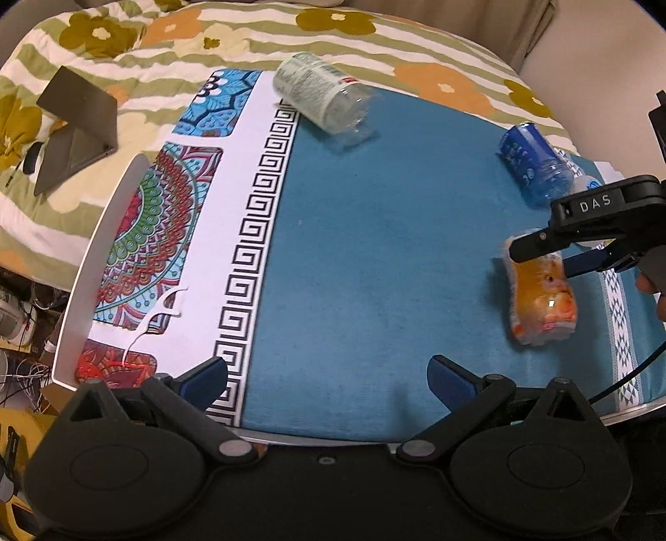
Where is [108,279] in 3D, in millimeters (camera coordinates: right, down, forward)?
(-166, -7, 194)

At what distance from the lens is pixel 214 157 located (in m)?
0.261

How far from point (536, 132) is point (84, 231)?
0.716m

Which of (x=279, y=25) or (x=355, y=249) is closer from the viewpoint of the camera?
(x=355, y=249)

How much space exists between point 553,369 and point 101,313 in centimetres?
38.6

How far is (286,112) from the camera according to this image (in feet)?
0.967

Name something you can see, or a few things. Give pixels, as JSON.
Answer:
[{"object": "grey folded stand", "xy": [79, 129]}]

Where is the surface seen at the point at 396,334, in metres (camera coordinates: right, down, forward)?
(0.051, 0.034, 0.222)

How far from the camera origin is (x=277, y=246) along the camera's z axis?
9.26 inches

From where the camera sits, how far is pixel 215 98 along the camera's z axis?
0.963ft

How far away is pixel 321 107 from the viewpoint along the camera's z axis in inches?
9.72

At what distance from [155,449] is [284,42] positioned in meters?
0.985

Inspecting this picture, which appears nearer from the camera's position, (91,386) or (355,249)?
(91,386)

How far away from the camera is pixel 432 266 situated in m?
0.248

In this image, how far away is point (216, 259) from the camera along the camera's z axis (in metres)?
0.225

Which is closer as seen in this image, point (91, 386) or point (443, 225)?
point (91, 386)

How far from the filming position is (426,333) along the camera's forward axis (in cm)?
22.5

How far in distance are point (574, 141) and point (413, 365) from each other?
122.7 centimetres
